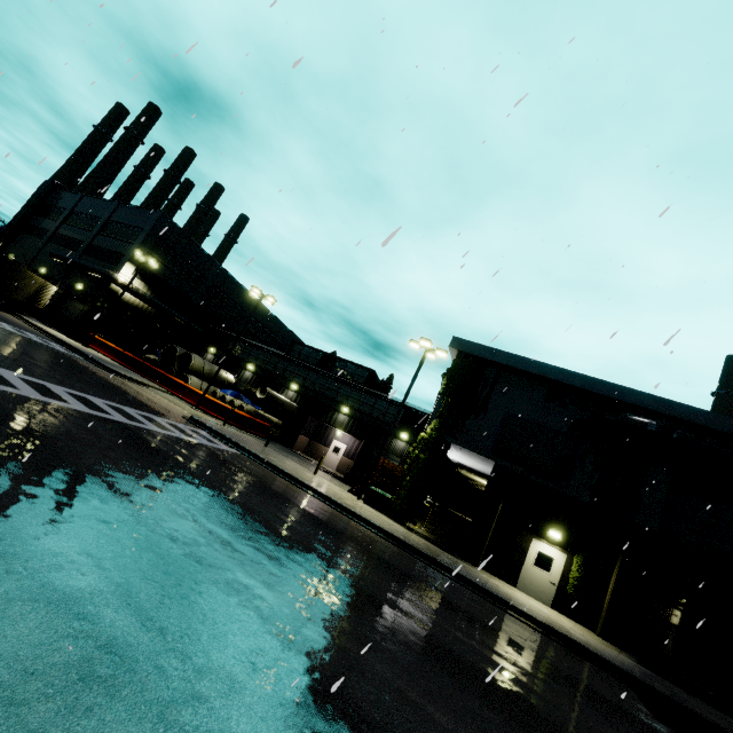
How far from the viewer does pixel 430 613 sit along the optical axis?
8617mm

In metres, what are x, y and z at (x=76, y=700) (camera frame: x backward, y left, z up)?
(-2.76, 2.19, -2.52)

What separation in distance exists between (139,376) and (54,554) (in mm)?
28812

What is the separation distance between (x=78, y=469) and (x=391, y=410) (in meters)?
26.1

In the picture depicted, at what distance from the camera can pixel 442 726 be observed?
15.2ft

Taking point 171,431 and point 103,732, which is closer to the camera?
point 103,732

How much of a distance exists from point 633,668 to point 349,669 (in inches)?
530

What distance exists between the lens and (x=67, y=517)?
5.11m

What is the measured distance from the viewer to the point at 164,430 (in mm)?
14461

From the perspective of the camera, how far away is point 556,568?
1672cm

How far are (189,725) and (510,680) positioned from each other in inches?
261

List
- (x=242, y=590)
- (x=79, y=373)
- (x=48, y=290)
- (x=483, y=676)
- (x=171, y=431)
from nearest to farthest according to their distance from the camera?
(x=242, y=590) → (x=483, y=676) → (x=171, y=431) → (x=79, y=373) → (x=48, y=290)

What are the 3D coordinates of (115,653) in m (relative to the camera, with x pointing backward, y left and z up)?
(-3.33, 2.29, -2.61)

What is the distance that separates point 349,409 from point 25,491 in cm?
2799

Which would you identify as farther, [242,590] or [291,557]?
[291,557]

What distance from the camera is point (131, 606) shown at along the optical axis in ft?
13.2

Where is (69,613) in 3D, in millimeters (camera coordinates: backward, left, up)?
(-3520, 2854, -2370)

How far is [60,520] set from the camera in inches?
195

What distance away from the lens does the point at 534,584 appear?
16750 mm

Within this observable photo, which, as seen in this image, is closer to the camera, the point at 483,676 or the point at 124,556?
the point at 124,556

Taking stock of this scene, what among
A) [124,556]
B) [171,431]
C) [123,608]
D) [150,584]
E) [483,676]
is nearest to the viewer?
[123,608]

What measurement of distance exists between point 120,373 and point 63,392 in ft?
45.0

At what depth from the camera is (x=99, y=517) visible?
5.54m
